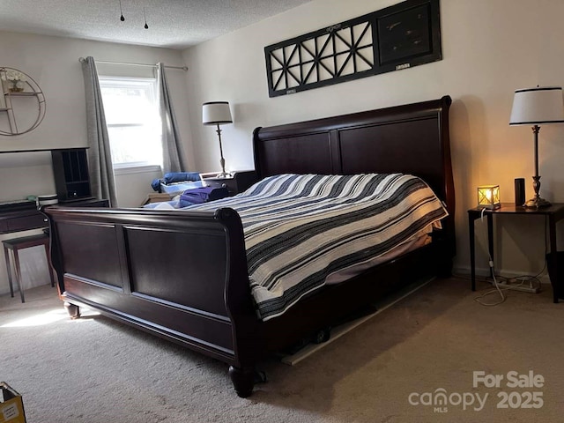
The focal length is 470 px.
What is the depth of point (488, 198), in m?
3.111
